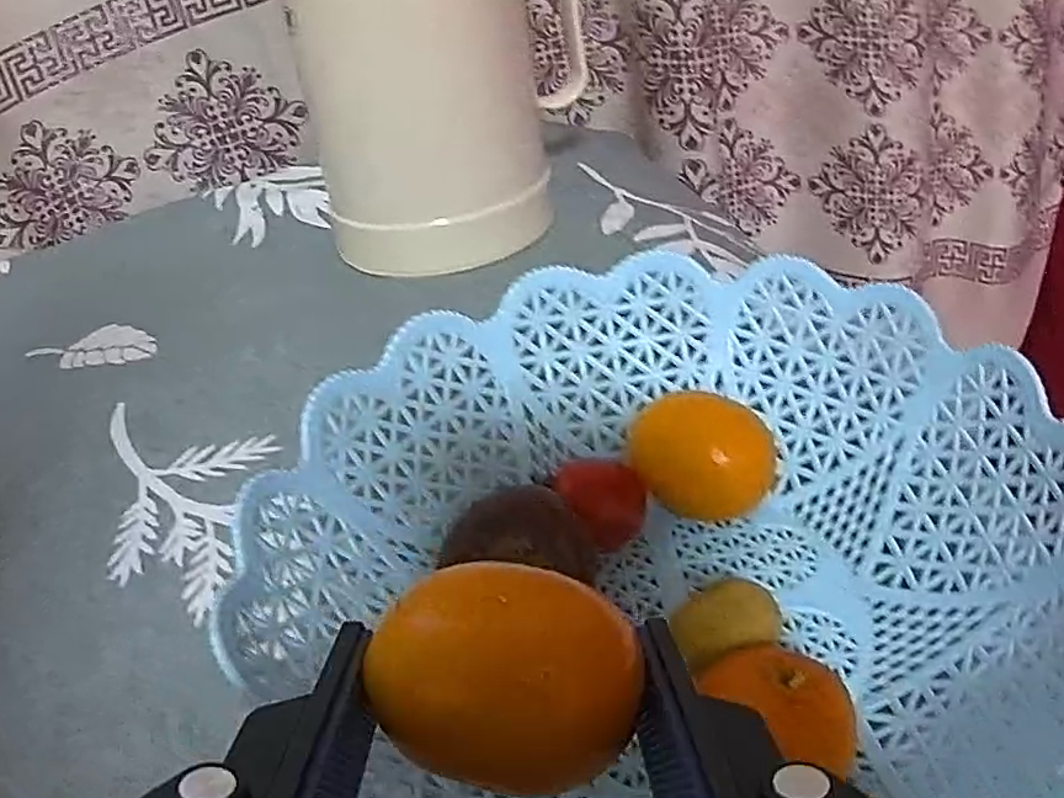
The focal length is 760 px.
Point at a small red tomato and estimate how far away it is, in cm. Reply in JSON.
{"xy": [601, 498], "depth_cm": 20.8}
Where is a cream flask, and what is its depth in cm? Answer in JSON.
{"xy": [432, 79], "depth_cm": 32.4}
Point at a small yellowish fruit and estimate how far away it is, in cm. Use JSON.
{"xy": [728, 621], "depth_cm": 16.9}
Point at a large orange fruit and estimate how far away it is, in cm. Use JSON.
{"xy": [506, 679], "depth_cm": 9.4}
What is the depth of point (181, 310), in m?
0.39
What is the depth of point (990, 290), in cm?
78.3
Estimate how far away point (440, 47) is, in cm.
31.5
